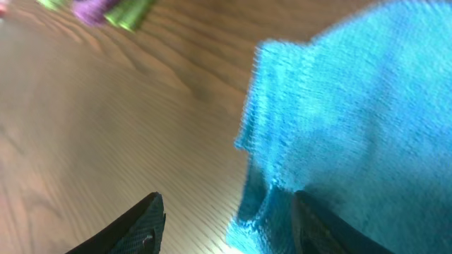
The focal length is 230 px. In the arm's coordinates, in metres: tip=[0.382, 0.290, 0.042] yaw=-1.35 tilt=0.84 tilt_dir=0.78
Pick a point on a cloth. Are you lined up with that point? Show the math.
Cloth: pixel (344, 138)
Going straight down, the gripper lands at: (263, 203)
Gap right in the image ≈ 0.046 m
Gap up in the image ≈ 0.034 m
Image right, in the arm's axes = (cos(yaw), sin(yaw)) = (cos(-1.35), sin(-1.35)) = (0.219, -0.976)
Image up, in the arm's axes = (-sin(yaw), cos(yaw)) = (0.976, 0.219)
Move = gap right · image right + gap up · image up = 0.046 · (0.219, -0.976) + 0.034 · (0.976, 0.219) = (0.043, -0.037) m
New position = tip + move = (0.382, 0.290) + (0.043, -0.037) = (0.425, 0.253) m
Length of the move = √(0.043² + (-0.037)²) = 0.057 m
Lined up (within 0.02 m)? 0.057 ≥ 0.02, so no
